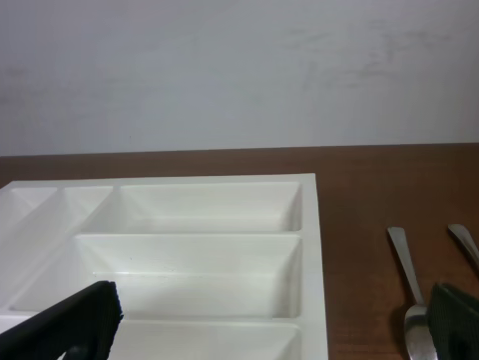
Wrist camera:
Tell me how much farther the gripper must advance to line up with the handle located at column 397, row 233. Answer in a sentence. The approach depth from the fingertips to the handle located at column 397, row 233 is about 24.7 centimeters.
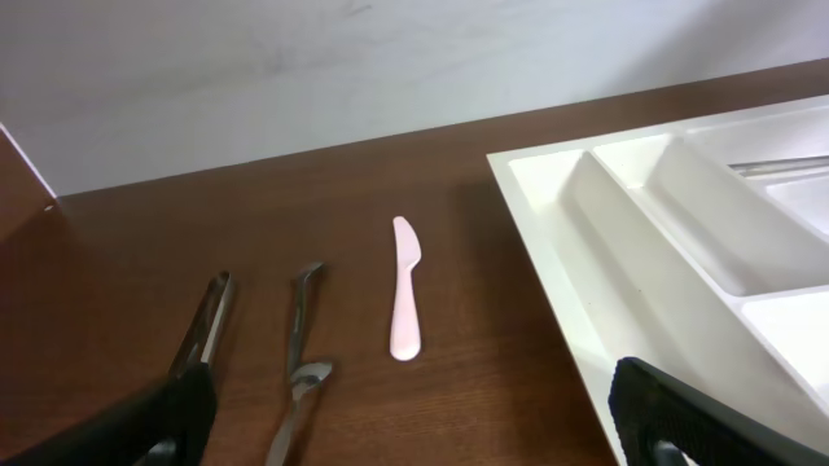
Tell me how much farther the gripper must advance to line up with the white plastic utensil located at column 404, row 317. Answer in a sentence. The approach depth from the fingertips to the white plastic utensil located at column 404, row 317 is about 19.0 centimeters.
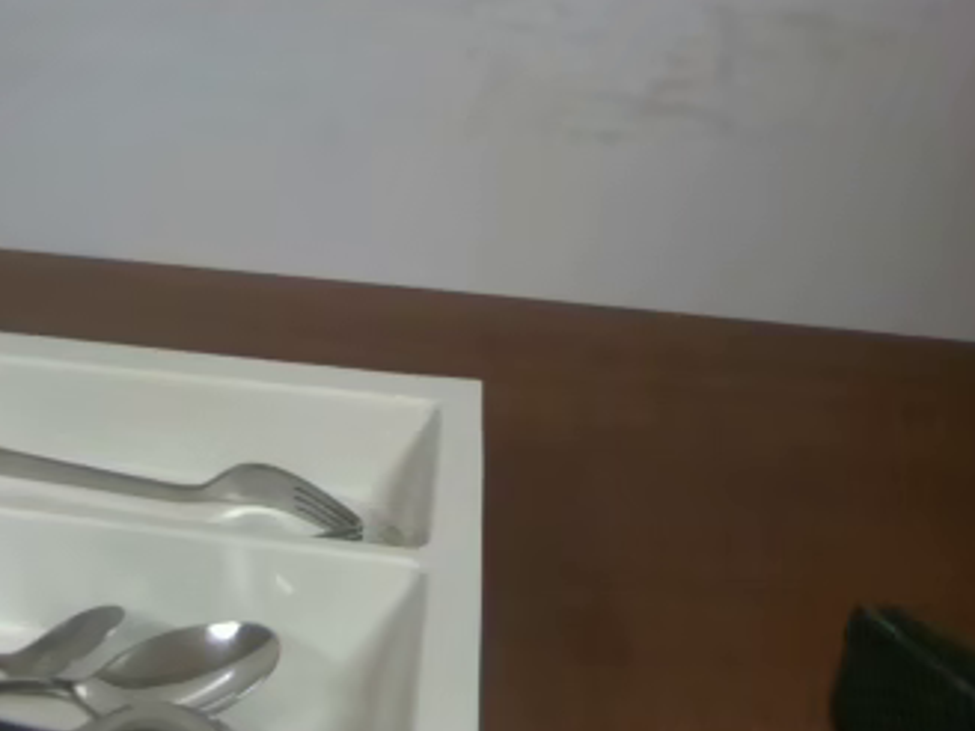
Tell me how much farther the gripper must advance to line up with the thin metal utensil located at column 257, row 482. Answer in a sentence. The approach depth from the fingertips to the thin metal utensil located at column 257, row 482 is about 27.0 centimeters.
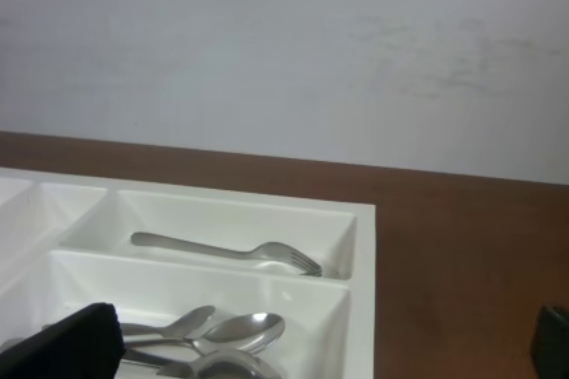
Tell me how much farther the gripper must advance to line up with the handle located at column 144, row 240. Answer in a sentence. The approach depth from the fingertips to the handle located at column 144, row 240 is about 28.4 centimeters.
